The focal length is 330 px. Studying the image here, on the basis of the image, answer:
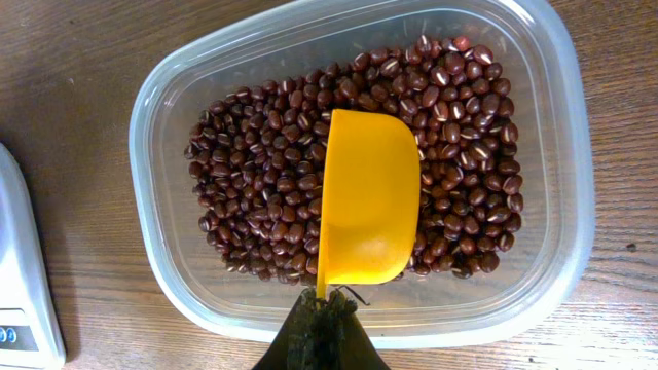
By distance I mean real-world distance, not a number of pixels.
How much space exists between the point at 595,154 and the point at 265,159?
0.481 ft

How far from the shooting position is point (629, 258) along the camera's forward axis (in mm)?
146

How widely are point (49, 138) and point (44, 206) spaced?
0.188 feet

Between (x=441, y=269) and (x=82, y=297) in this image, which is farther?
(x=82, y=297)

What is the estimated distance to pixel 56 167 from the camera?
26.5 cm

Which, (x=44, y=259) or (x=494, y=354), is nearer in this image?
(x=494, y=354)

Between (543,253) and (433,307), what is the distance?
0.060 metres

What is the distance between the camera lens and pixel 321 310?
0.079m

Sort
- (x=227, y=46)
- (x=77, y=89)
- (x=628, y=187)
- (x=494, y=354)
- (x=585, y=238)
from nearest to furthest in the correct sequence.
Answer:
1. (x=585, y=238)
2. (x=227, y=46)
3. (x=628, y=187)
4. (x=494, y=354)
5. (x=77, y=89)

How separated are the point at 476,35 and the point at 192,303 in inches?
5.81

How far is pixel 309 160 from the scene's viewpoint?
0.466ft

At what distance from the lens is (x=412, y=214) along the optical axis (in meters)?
0.098

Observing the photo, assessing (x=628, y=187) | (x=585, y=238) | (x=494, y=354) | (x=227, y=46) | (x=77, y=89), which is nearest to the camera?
(x=585, y=238)

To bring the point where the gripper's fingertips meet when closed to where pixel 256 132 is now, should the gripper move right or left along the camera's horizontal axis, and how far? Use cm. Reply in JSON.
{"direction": "left", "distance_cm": 3.1}

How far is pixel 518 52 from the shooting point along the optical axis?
103 millimetres

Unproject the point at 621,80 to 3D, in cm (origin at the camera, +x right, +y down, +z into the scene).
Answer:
(12.7, -4.5, 14.2)

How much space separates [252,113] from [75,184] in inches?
7.81

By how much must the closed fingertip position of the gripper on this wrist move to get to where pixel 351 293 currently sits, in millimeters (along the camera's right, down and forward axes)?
(14, 27, 96)

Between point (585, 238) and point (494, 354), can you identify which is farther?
point (494, 354)

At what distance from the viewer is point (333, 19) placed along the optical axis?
11.1 centimetres

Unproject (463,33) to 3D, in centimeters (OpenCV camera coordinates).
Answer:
(4.7, -5.2, 11.4)

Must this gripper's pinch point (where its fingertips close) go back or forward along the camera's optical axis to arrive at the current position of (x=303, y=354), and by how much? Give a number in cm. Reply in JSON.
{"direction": "back", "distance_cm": 3.4}

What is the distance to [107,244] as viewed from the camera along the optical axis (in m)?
0.254

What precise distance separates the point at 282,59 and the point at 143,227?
0.090 m

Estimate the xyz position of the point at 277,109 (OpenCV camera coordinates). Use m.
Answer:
(-0.022, -0.033, 0.148)

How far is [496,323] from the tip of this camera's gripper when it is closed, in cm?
5.2

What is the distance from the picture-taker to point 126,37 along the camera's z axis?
229mm
